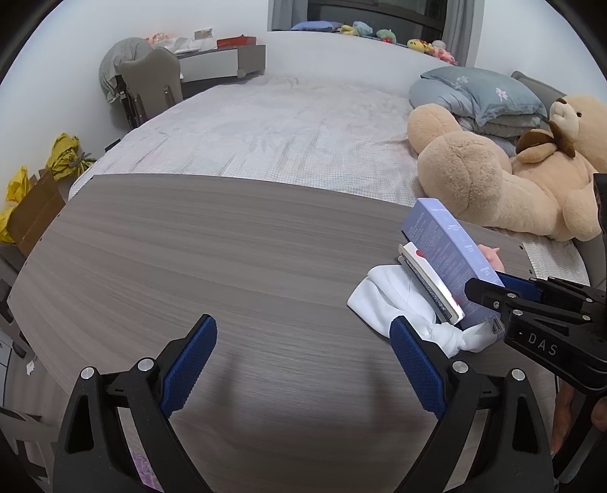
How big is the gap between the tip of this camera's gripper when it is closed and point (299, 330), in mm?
41

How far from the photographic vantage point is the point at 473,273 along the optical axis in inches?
5.85

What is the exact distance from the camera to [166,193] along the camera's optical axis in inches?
10.18

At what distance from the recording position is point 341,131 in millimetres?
643

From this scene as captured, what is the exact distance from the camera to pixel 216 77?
1039 millimetres

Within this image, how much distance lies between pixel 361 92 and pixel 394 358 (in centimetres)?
143.6

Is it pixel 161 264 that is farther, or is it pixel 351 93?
pixel 351 93

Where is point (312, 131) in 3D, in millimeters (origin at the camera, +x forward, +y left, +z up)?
(623, -25, 364)

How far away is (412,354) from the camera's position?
0.279 ft

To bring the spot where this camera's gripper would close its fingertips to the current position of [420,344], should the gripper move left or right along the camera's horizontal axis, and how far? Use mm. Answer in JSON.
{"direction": "right", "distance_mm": 49}

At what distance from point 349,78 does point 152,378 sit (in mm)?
1765

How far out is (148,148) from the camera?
0.548 meters

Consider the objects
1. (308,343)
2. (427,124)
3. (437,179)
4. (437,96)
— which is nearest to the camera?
(308,343)

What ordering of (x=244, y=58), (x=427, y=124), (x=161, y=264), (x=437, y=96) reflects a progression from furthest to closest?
(x=244, y=58), (x=437, y=96), (x=427, y=124), (x=161, y=264)

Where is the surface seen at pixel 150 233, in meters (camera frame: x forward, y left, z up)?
(0.215, 0.169, 0.022)

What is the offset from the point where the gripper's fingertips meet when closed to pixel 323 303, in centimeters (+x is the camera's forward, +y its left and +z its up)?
(4.9, -1.6, -0.4)

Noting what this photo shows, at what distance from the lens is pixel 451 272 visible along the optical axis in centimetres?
16.8

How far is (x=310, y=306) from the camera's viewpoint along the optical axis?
17.8cm

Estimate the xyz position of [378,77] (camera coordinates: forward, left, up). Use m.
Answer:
(1.189, -0.508, 1.200)

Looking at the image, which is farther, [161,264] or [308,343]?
[161,264]

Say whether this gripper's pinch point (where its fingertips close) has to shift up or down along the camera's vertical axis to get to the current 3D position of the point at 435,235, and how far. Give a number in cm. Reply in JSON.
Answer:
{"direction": "up", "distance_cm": 5.1}

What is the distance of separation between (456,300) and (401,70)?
1667mm

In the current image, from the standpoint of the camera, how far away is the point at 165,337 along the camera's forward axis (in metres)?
0.150

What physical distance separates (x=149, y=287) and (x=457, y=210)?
1.556ft

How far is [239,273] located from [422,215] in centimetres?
17.3

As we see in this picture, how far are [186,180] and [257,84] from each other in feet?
3.913
